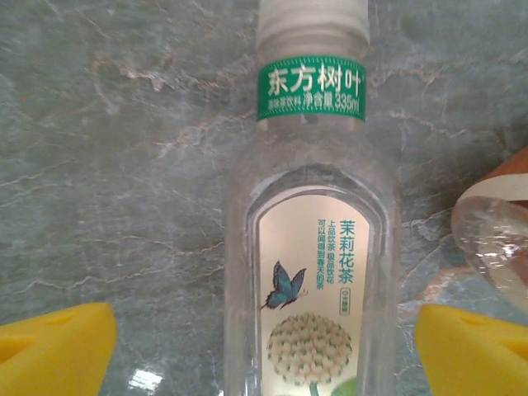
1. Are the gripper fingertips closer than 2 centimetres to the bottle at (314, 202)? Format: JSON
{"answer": false}
